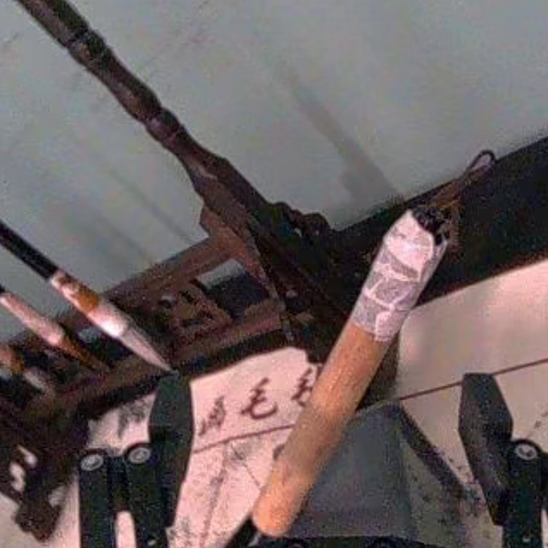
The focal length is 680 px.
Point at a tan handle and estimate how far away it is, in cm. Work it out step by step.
Pixel: (352, 366)
Endpoints: (299, 420), (338, 442)
Size in pixels = sqrt((338 - 299)^2 + (442 - 420)^2) = 45 px
Actual size ≈ 1.3 cm
Distance from the camera = focal length * actual size / size in pixels = 680 * 1.3 / 45 = 19.6 cm
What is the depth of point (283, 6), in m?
0.361
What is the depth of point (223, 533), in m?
0.326
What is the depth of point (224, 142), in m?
0.430
